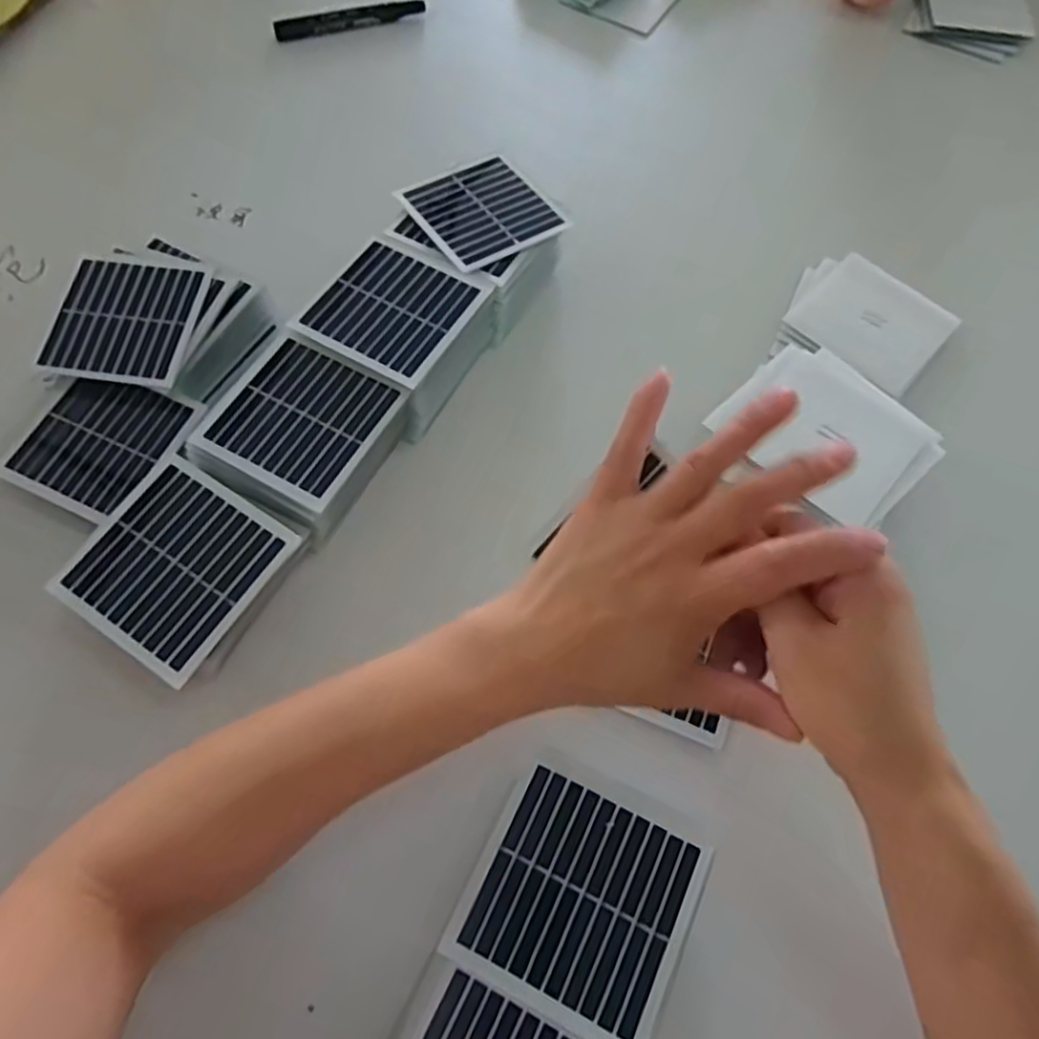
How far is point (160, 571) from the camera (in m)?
0.36
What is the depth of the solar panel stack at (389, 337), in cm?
45.0
